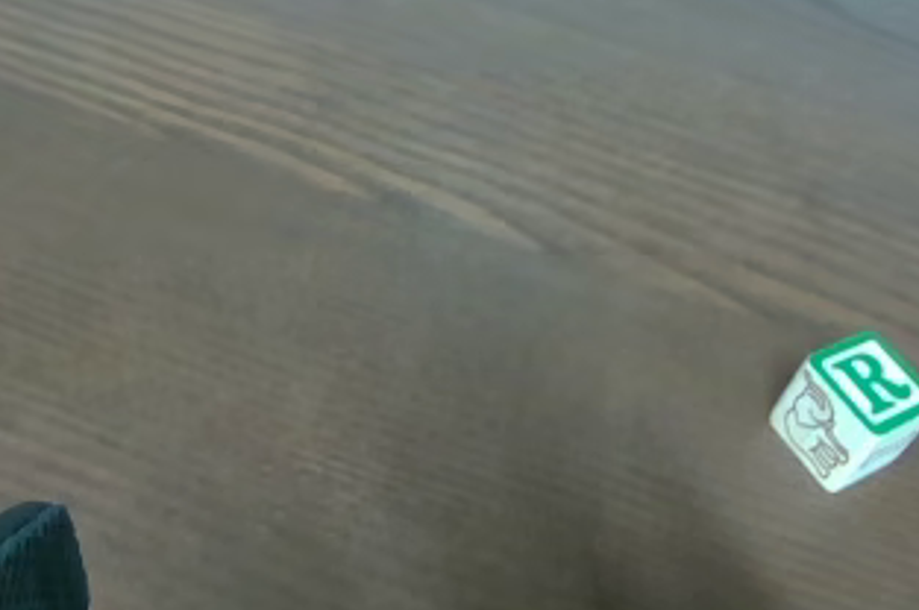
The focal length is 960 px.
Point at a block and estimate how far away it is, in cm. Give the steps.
Position in the image: (852, 409)
Endpoints: (801, 459), (901, 359)
Apparent span = sqrt((901 - 801)**2 + (459 - 359)**2) = 141 px
True span ~ 4.1 cm
Depth = focal length * true span / apparent span = 960 * 4.1 / 141 = 27.9 cm
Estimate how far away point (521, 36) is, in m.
0.420
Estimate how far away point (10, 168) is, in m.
0.310
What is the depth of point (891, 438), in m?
0.266
